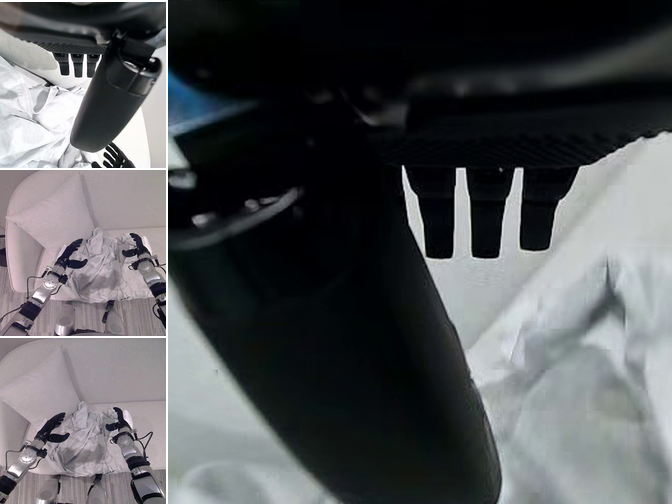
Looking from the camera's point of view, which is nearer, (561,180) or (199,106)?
(199,106)

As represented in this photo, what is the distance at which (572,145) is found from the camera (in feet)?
0.202

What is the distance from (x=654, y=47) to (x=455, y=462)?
0.247 ft

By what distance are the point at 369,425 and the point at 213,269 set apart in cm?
3.6

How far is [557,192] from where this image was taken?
0.437 feet

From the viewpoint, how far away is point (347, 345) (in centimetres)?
6.2

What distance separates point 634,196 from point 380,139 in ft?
1.522

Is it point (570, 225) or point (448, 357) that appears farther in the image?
point (570, 225)

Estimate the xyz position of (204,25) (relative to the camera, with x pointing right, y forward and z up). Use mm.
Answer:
(-25, 50, 26)

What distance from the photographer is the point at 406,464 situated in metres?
0.072

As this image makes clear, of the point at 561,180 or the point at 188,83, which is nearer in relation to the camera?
the point at 188,83

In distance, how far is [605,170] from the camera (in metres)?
0.462

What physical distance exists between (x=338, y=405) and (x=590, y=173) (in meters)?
0.469

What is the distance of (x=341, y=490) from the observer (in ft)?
0.248

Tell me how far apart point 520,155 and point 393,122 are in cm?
2.3

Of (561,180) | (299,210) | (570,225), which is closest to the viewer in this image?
(299,210)

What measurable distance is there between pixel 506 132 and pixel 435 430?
0.178 feet

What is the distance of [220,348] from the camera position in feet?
0.207

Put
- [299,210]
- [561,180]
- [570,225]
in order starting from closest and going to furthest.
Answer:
[299,210] < [561,180] < [570,225]

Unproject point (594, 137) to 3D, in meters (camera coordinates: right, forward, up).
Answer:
(0.027, 0.059, 0.018)

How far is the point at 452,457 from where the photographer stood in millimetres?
74

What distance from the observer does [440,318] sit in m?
0.072

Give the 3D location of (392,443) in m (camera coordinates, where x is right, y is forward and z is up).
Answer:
(-0.005, 0.070, -0.035)
